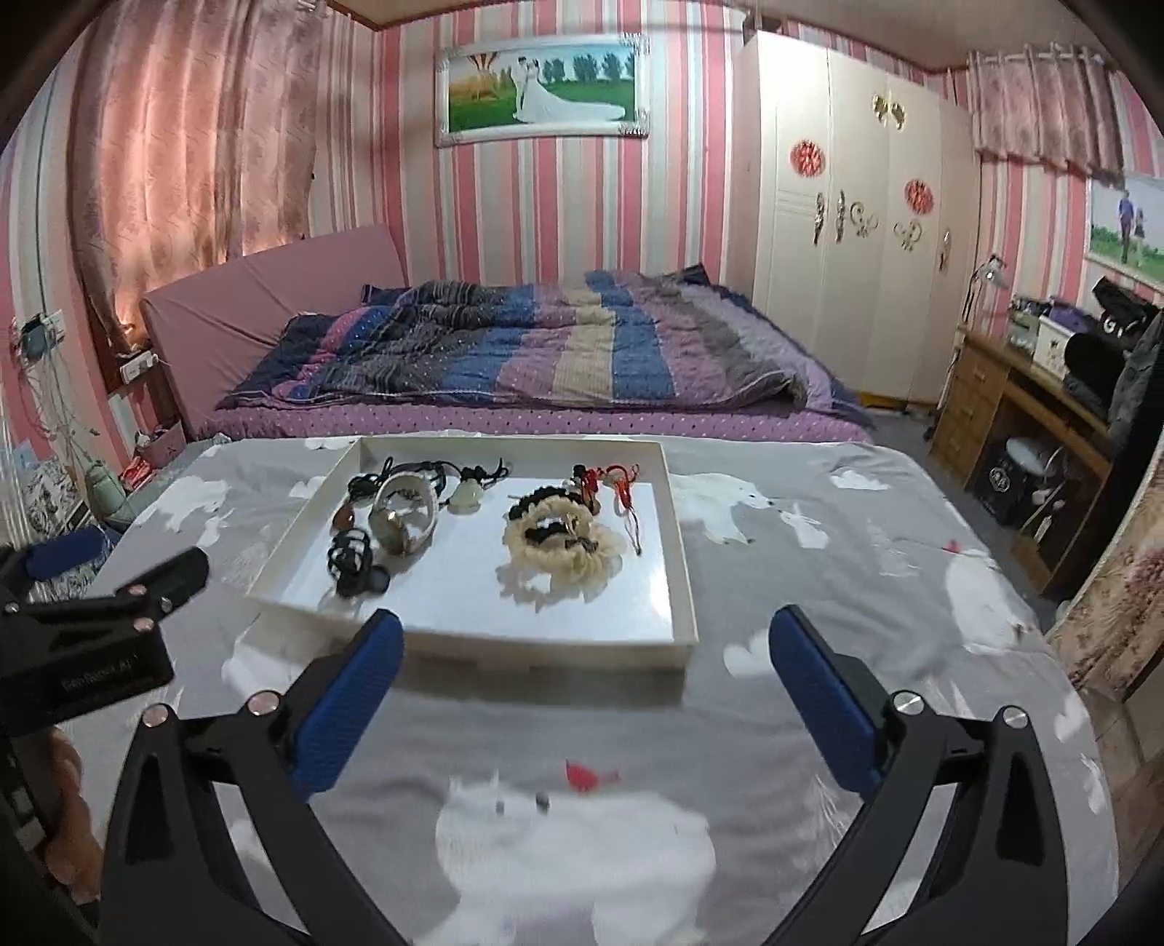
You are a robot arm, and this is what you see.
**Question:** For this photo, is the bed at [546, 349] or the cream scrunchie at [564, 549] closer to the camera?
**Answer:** cream scrunchie

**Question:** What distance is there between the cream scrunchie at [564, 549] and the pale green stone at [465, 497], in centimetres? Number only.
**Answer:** 12.0

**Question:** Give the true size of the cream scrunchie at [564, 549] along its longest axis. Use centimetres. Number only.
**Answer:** 9.1

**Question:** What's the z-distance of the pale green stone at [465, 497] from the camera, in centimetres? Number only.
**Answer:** 40.7

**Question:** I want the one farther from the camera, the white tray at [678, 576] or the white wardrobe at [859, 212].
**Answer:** white wardrobe

